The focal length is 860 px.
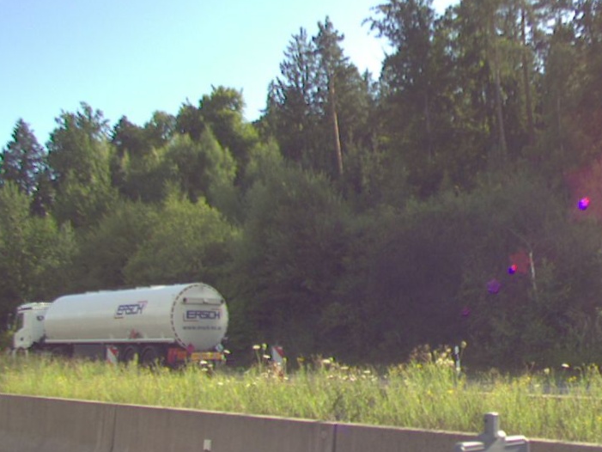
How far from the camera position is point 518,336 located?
31.4 meters

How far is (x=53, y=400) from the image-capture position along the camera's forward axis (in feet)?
34.8

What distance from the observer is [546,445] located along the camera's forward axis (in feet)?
16.5

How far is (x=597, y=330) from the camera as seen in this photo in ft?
95.2

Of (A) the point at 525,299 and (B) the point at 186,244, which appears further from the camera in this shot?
(B) the point at 186,244

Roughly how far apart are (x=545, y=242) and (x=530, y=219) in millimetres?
1639

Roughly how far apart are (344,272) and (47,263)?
35.1m

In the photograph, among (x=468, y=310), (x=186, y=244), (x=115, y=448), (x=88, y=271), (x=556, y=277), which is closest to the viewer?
(x=115, y=448)

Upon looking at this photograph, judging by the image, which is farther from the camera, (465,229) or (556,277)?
(465,229)

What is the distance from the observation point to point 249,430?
743cm

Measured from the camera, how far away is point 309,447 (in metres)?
6.75

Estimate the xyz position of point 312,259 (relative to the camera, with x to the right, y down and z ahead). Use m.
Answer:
(0.61, 1.54, 41.33)

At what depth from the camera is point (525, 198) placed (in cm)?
3442

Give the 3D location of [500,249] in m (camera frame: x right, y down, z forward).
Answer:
(7.94, 0.86, 33.61)

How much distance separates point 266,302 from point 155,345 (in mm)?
14412

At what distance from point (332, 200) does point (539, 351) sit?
15.5 meters

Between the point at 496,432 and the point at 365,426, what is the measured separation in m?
1.06

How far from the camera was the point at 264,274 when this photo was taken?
43.1m

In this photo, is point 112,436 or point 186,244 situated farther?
point 186,244

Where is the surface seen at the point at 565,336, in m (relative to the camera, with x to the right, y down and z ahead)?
(9.83, 3.92, 30.70)

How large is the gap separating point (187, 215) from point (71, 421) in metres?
42.6

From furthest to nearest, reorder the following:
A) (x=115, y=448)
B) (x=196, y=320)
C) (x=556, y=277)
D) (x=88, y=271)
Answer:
(x=88, y=271) > (x=556, y=277) > (x=196, y=320) > (x=115, y=448)

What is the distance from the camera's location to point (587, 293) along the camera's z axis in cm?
3131
